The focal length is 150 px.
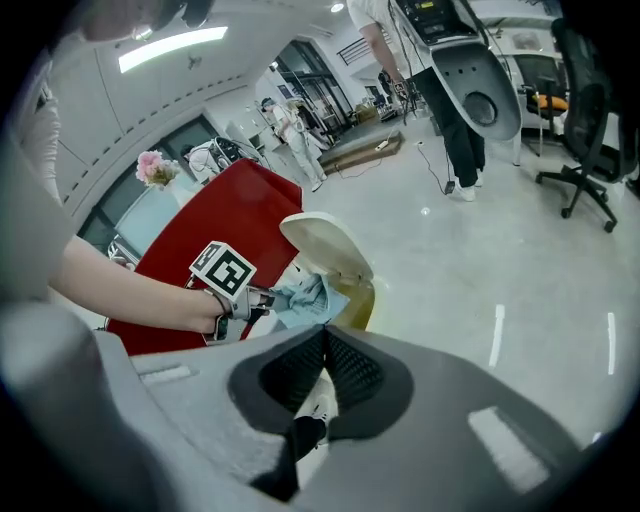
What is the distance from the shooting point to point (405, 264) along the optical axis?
780mm

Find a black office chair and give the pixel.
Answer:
(589, 170)

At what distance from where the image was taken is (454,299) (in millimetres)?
523

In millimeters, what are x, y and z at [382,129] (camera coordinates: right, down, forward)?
(1154, -2372, 2345)

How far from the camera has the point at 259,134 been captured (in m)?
2.24

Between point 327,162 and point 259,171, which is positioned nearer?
point 259,171

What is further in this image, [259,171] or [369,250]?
[369,250]

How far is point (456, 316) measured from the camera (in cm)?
47.8

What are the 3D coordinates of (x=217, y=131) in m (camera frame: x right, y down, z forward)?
(-2.163, -2.462, 2.217)

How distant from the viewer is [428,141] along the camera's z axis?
62.01 inches

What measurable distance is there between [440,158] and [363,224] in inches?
46.80

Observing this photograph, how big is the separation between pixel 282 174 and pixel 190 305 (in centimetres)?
306.7

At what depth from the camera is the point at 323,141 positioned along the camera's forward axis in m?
3.45

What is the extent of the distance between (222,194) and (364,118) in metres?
6.25

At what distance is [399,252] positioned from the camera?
85.2 cm

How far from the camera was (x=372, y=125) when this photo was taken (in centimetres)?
306.0

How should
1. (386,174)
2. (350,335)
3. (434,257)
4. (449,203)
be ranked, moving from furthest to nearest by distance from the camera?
(386,174) > (449,203) > (434,257) > (350,335)

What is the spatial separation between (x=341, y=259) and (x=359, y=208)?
3.869 ft
